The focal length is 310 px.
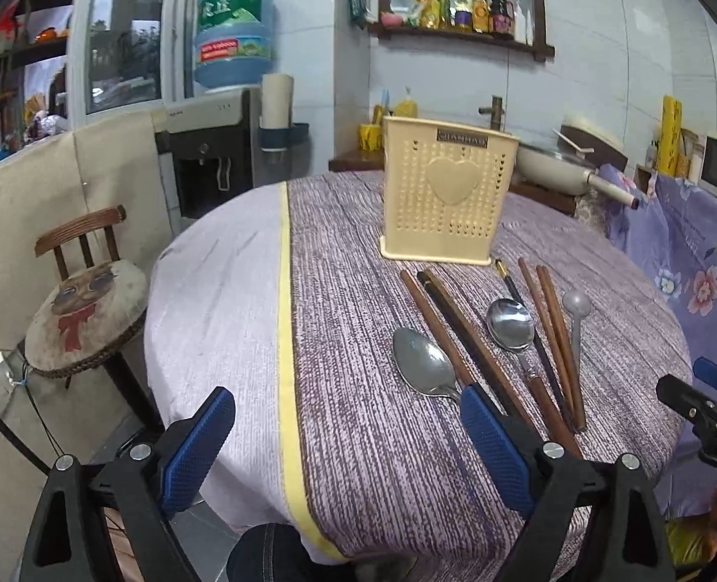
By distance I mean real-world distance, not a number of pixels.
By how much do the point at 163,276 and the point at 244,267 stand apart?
10.0 cm

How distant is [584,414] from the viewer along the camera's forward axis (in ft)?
0.525

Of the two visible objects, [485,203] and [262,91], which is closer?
[485,203]

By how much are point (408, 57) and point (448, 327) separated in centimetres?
127.2

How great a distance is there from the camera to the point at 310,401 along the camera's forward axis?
17.8 cm

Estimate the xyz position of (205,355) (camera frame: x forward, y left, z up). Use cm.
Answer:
(20.4, 11.3, -4.7)

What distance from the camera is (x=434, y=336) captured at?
23.3cm

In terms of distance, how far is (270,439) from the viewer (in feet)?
0.504

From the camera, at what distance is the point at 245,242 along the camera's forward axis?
1.177ft

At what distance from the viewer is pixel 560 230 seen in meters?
0.476

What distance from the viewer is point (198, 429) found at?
0.248 feet

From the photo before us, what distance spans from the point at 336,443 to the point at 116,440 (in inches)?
38.46

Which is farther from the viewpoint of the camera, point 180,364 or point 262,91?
point 262,91

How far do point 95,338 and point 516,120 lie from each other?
148.5cm

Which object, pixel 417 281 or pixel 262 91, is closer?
pixel 417 281

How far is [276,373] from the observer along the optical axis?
0.196 m

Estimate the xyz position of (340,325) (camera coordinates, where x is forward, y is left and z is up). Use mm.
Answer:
(242, 14, -27)

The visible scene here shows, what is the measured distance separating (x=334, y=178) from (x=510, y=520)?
0.673 meters

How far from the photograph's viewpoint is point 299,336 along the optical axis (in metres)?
0.229

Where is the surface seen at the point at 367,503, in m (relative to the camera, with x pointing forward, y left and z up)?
(0.125, -0.005, -0.103)

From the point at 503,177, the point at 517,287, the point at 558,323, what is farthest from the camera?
the point at 517,287

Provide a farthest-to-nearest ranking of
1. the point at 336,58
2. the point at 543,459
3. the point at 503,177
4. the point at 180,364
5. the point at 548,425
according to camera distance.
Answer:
the point at 336,58, the point at 503,177, the point at 180,364, the point at 548,425, the point at 543,459

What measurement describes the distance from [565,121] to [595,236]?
2.379 feet
